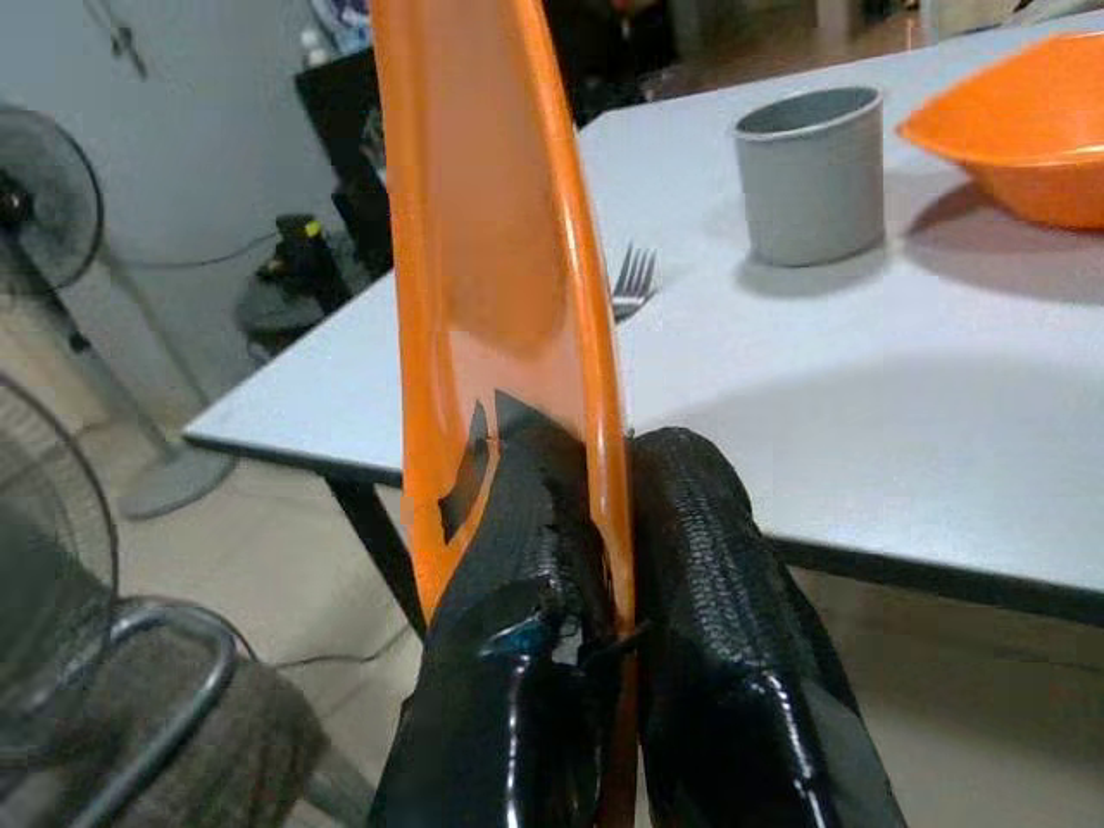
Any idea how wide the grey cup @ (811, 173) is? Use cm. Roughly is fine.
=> Something like 8 cm.
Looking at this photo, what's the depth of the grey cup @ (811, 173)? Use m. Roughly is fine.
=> That's 0.39 m.
